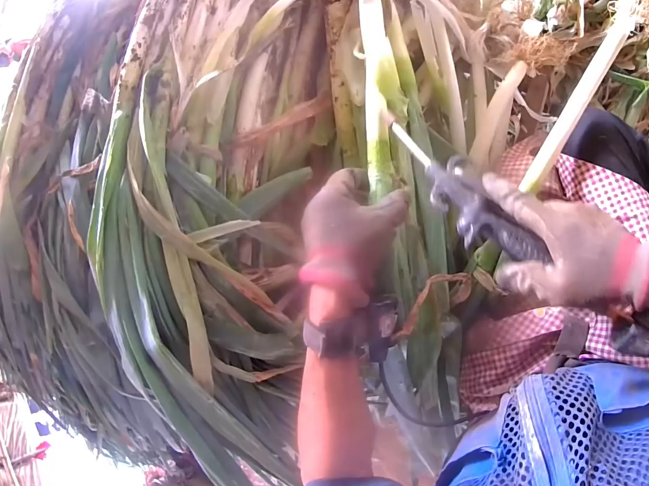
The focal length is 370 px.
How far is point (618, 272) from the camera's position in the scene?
0.200m

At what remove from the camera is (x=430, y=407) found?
0.490 m

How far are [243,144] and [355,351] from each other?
0.901 ft

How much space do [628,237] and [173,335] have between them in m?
0.455

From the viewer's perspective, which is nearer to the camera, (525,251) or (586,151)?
(525,251)

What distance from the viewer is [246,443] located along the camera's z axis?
0.414 metres

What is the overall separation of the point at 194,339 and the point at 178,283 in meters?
0.061

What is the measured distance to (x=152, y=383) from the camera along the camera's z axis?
1.220 feet

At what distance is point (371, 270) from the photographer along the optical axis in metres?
0.327

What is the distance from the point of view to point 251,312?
0.430 meters

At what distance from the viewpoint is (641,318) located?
0.217 metres

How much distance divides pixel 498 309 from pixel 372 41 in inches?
14.50

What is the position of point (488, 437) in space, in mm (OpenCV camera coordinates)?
(132, 178, 264)

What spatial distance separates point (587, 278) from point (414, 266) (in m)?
0.230

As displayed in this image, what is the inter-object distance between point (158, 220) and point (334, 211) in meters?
0.185

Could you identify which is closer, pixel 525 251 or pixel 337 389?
pixel 525 251

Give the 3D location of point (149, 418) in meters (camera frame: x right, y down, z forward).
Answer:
(-0.350, 0.336, 0.581)

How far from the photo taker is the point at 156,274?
38.3cm

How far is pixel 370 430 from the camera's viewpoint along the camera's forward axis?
0.335 m

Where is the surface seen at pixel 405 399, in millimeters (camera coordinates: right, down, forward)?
(90, 195, 411)
